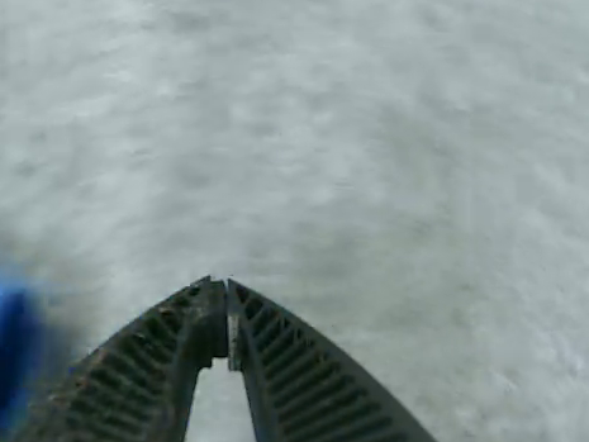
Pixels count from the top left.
Q: How far from the camera would you say the spot at [523, 20] is? Answer in a sentence.
A: The spot at [523, 20] sits about 0.247 metres away.
Q: I'm wondering how far the spot at [523, 20] is from the spot at [270, 67]. Answer in a sentence.
A: I get 0.114 metres.
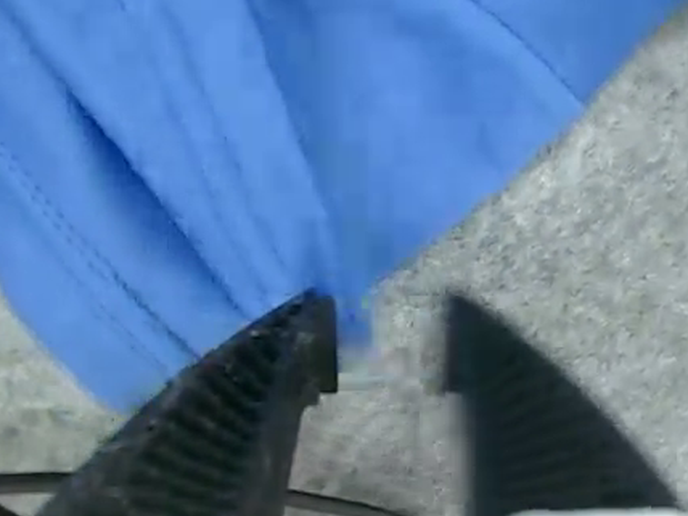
Q: How far from the camera would you say the spot at [163, 494] is? Answer in a sentence.
A: The spot at [163, 494] sits about 0.088 metres away.
Q: I'm wondering how far the spot at [553, 413] is from the spot at [172, 402]. Answer in a sentence.
A: I get 0.051 metres.
